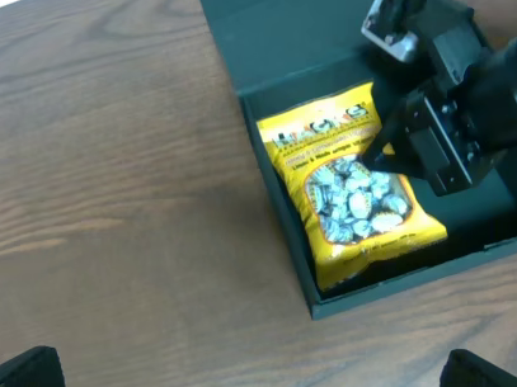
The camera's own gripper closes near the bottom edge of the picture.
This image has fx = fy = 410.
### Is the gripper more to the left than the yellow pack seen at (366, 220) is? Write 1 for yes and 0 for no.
1

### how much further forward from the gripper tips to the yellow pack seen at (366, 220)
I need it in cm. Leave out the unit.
23.4

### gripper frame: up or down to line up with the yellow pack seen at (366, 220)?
down

